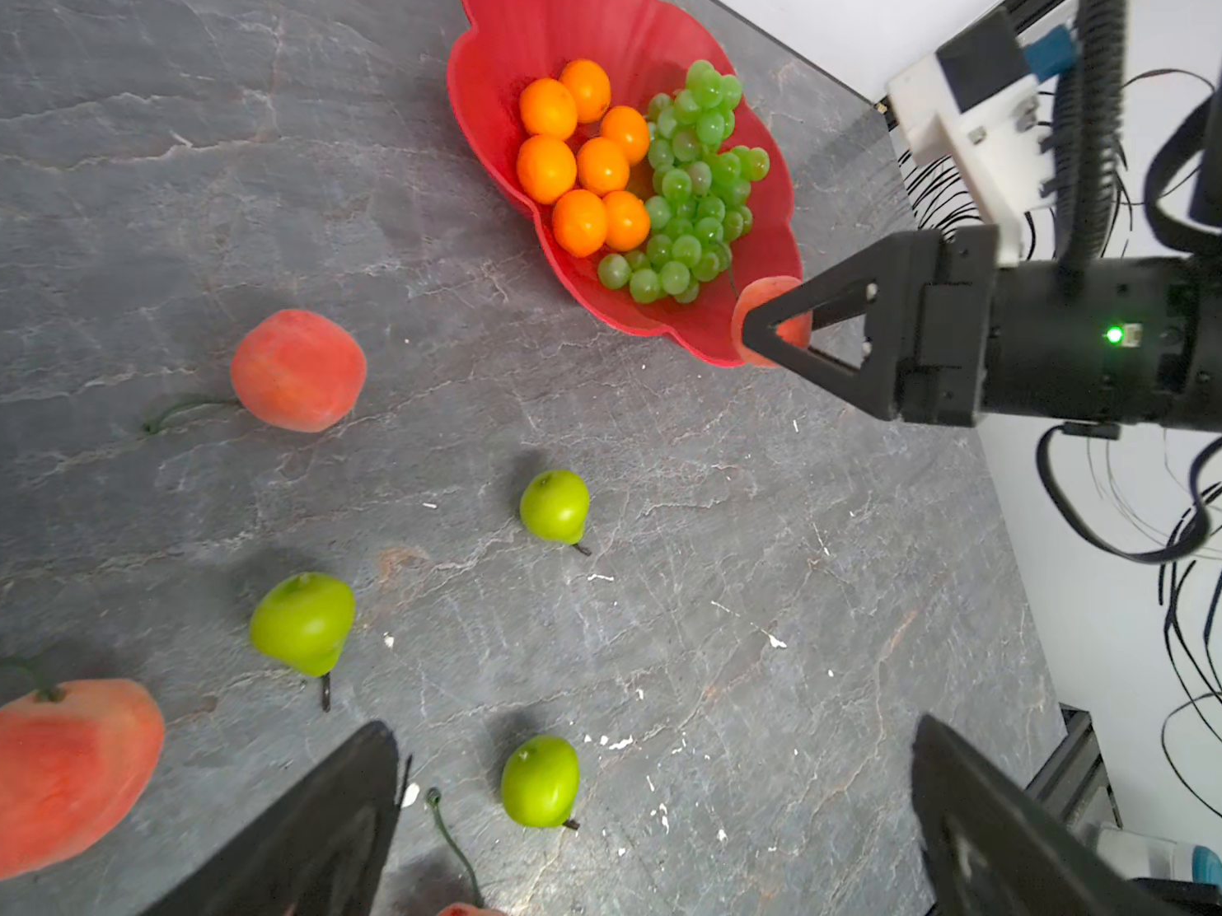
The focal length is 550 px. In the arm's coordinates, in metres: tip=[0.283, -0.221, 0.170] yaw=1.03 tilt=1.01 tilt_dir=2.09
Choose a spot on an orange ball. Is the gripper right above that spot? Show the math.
Orange ball: pixel (577, 213)
Spot straight below the gripper: (392, 700)
Gap right in the picture: about 0.051 m
Gap up in the picture: about 0.224 m
Picture right, in the arm's axes = (cos(yaw), sin(yaw)) = (cos(1.03), sin(1.03)) = (0.515, 0.857)
Picture up, in the arm's axes = (-sin(yaw), cos(yaw)) = (-0.857, 0.515)
Move = gap right * picture right + gap up * picture up = 0.051 * (0.515, 0.857) + 0.224 * (-0.857, 0.515) = (-0.166, 0.159) m
Goal = tip + move = (0.283, -0.221) + (-0.166, 0.159) = (0.117, -0.062) m
Distance to move = sqrt((-0.166)^2 + 0.159^2) = 0.230 m
Lined up (within 0.02 m)? 0.230 >= 0.02, so no
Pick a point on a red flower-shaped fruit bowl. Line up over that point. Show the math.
Red flower-shaped fruit bowl: pixel (560, 4)
Spot straight below the gripper: (392, 700)
Gap right in the picture: about 0.031 m
Gap up in the picture: about 0.357 m
Picture right, in the arm's axes = (cos(yaw), sin(yaw)) = (cos(1.03), sin(1.03)) = (0.515, 0.857)
Picture up, in the arm's axes = (-sin(yaw), cos(yaw)) = (-0.857, 0.515)
Move = gap right * picture right + gap up * picture up = 0.031 * (0.515, 0.857) + 0.357 * (-0.857, 0.515) = (-0.290, 0.210) m
Goal = tip + move = (0.283, -0.221) + (-0.290, 0.210) = (-0.007, -0.011) m
Distance to move = sqrt((-0.290)^2 + 0.210^2) = 0.358 m
Lined up already (within 0.02 m)? 0.358 >= 0.02, so no
